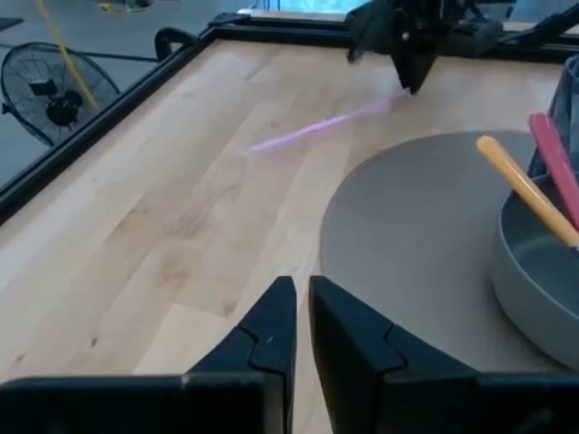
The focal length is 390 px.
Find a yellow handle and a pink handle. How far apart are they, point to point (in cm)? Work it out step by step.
Yellow handle: at (490, 146), depth ~ 28.0 cm
Pink handle: at (541, 122), depth ~ 29.3 cm
Difference in the image plane ~ 5.1 cm
Depth difference = 29.3 - 28.0 = 1.3 cm
Distance = sqrt(difference in the image plane**2 + depth difference**2) = sqrt(5.1**2 + 1.3**2) = 5.3 cm
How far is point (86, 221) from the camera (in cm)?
38.1
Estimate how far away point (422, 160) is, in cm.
41.3
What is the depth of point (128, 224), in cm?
37.2
